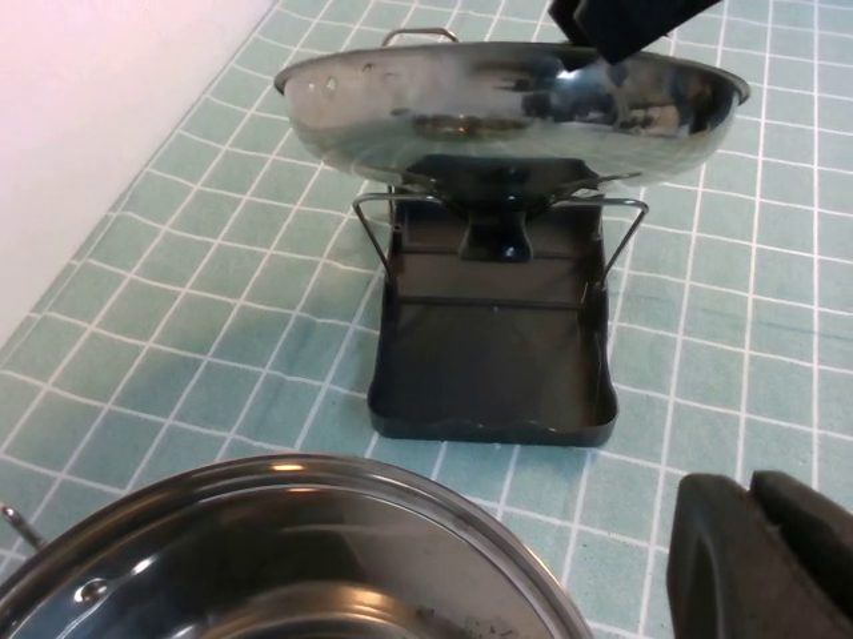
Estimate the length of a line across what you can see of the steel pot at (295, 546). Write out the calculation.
True size ≈ 17.4 cm
Edges: (43, 547), (524, 547)
Apparent size = 524 - 43 = 481 px
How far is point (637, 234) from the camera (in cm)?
59.5
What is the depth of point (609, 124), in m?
0.309
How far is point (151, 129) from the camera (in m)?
0.618
